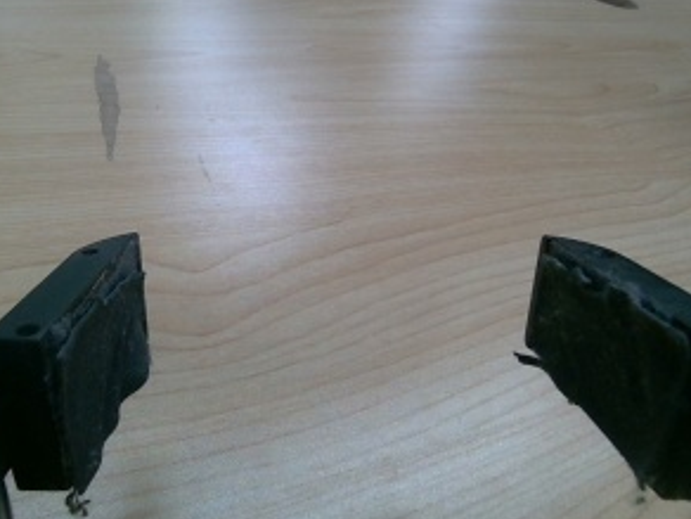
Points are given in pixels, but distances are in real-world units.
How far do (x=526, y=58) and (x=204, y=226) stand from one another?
0.908 feet

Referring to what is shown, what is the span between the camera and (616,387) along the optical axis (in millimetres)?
82

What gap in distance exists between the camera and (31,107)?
0.20 meters

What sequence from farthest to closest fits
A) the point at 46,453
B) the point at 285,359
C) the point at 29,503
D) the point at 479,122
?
1. the point at 479,122
2. the point at 285,359
3. the point at 29,503
4. the point at 46,453

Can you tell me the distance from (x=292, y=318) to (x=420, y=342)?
3.9cm

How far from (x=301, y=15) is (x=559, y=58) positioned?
17.9 centimetres

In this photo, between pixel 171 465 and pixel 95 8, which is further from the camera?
pixel 95 8

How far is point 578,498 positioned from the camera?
134mm

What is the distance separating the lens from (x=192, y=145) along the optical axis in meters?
0.21

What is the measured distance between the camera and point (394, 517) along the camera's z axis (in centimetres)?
11.9

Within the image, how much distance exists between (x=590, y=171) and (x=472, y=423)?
0.545 ft

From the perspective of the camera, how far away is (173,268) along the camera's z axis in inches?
6.17

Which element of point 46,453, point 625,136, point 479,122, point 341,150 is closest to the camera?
point 46,453

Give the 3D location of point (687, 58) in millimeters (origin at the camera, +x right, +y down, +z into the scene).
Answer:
(260, -155, 424)

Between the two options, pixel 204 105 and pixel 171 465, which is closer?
pixel 171 465

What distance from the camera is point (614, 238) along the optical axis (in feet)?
0.73

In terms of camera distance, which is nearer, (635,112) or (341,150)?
(341,150)

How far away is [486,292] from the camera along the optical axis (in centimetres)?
18.0

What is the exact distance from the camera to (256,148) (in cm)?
21.5

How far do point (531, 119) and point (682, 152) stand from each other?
81 mm

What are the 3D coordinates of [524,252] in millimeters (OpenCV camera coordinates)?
(66, -3, 202)

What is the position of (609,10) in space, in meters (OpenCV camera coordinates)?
(0.235, -0.224, 0.488)

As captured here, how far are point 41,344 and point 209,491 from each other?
6.9cm
